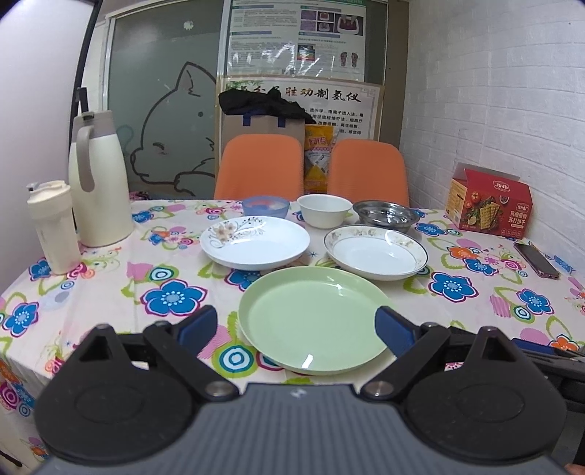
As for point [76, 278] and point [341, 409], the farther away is point [76, 278].
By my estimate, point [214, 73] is 1.30 metres from the camera.
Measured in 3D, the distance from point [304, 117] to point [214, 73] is 0.63 metres.
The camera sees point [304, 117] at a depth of 1.27 metres.
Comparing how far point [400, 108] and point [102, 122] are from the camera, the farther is point [400, 108].
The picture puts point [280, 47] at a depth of 1.23 metres.
